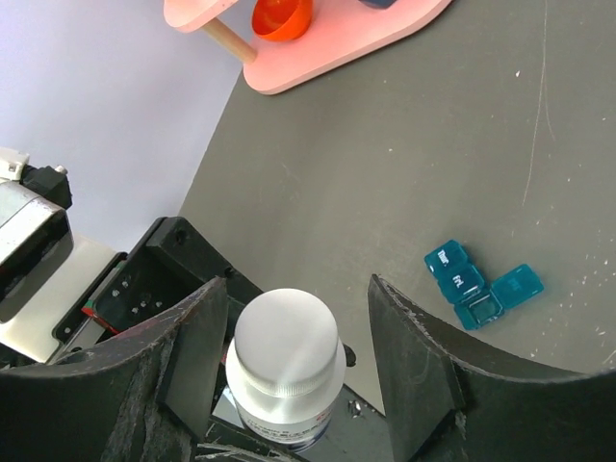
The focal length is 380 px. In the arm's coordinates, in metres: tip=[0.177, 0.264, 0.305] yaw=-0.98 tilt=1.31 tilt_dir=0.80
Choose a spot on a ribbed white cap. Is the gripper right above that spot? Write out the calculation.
Ribbed white cap: at (285, 329)
Spot straight below the gripper: (301, 286)
Gap right in the image ≈ -0.002 m
Gap up in the image ≈ -0.018 m
Image right, in the arm's axes = (cos(yaw), sin(yaw)) = (cos(-0.98), sin(-0.98)) = (0.557, -0.830)
Image up, in the arm's axes = (-sin(yaw), cos(yaw)) = (0.830, 0.557)
Move = gap right * image right + gap up * image up = -0.002 * (0.557, -0.830) + (-0.018) * (0.830, 0.557) = (-0.016, -0.008) m
Goal = tip + move = (0.177, 0.264) + (-0.016, -0.008) = (0.161, 0.256) m
Length of the move = sqrt((-0.016)^2 + (-0.008)^2) = 0.018 m
Lined up (within 0.02 m)? 0.018 < 0.02, so yes
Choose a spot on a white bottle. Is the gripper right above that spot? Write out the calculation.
White bottle: at (285, 356)
Spot straight below the gripper: (301, 286)
Gap right in the image ≈ -0.002 m
Gap up in the image ≈ -0.028 m
Image right, in the arm's axes = (cos(yaw), sin(yaw)) = (cos(-0.98), sin(-0.98)) = (0.557, -0.830)
Image up, in the arm's axes = (-sin(yaw), cos(yaw)) = (0.830, 0.557)
Move = gap right * image right + gap up * image up = -0.002 * (0.557, -0.830) + (-0.028) * (0.830, 0.557) = (-0.024, -0.014) m
Goal = tip + move = (0.177, 0.264) + (-0.024, -0.014) = (0.153, 0.250) m
Length of the move = sqrt((-0.024)^2 + (-0.014)^2) = 0.028 m
Lined up (within 0.02 m)? 0.028 >= 0.02, so no
